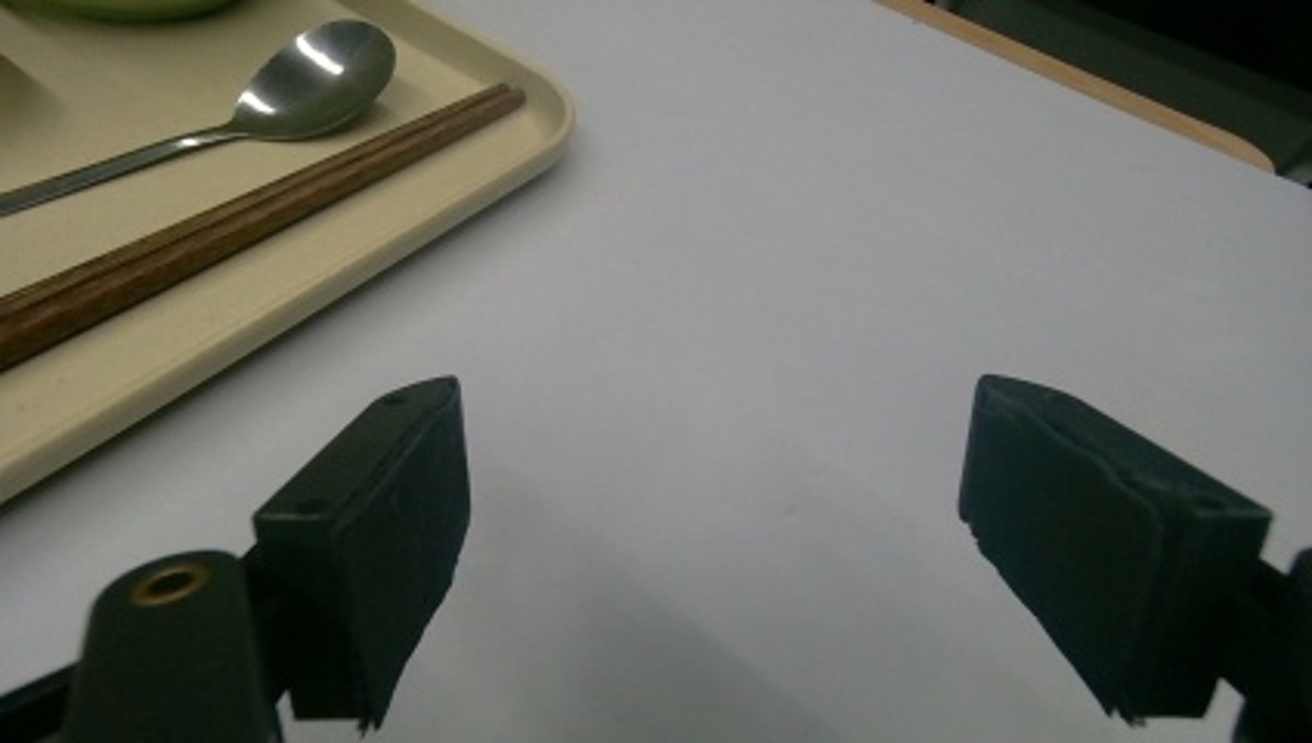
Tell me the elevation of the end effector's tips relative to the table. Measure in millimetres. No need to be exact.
The drop is 41 mm.

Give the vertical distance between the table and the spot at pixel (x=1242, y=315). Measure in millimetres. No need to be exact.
It's 0 mm up.

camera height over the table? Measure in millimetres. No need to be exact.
The camera is at 130 mm.

